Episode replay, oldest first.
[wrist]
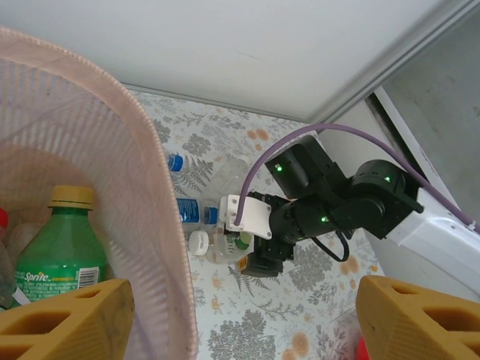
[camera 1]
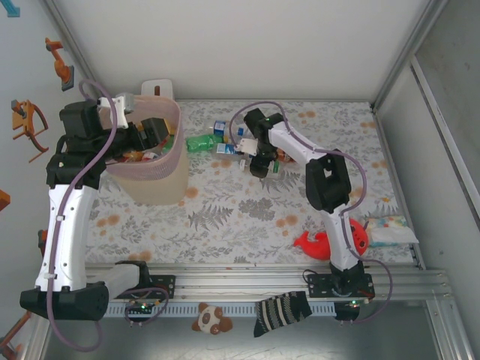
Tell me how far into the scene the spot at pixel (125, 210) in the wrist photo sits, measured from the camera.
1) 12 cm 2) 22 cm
2
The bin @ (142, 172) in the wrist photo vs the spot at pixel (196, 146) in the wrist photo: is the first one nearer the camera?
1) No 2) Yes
2
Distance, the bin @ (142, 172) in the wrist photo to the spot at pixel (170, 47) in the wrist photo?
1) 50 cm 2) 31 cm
1
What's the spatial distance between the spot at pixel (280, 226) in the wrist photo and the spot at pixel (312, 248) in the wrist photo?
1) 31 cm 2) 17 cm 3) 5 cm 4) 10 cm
1
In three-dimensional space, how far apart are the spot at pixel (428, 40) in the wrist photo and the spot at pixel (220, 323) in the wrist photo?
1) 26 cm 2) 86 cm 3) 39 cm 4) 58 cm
2
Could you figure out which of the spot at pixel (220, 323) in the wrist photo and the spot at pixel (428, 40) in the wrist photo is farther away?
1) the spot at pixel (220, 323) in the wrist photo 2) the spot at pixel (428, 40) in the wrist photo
2
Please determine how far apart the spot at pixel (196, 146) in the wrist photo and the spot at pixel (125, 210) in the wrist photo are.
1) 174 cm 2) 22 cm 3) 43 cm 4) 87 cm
3
